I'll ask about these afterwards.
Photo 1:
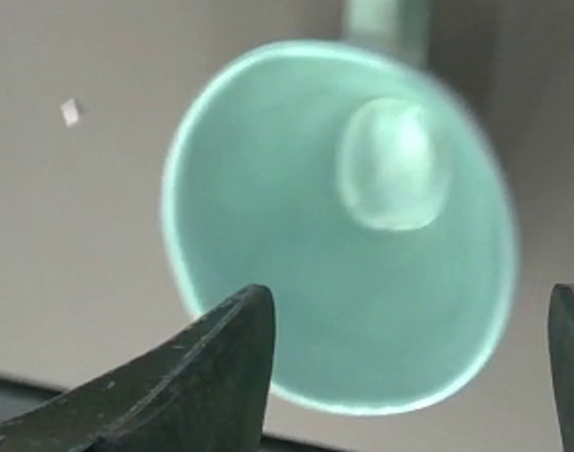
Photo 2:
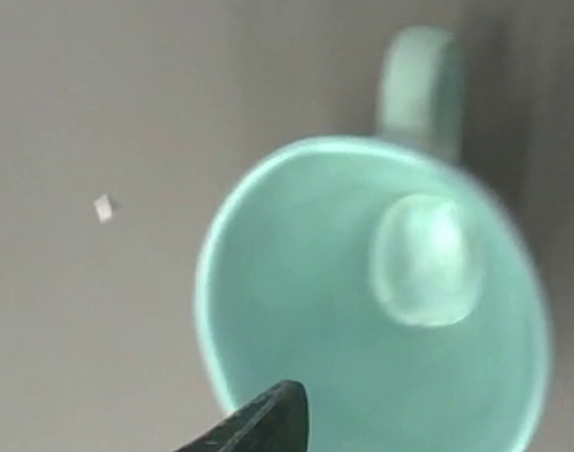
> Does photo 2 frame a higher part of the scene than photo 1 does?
yes
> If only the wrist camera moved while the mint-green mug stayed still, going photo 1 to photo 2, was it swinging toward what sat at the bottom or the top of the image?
the top
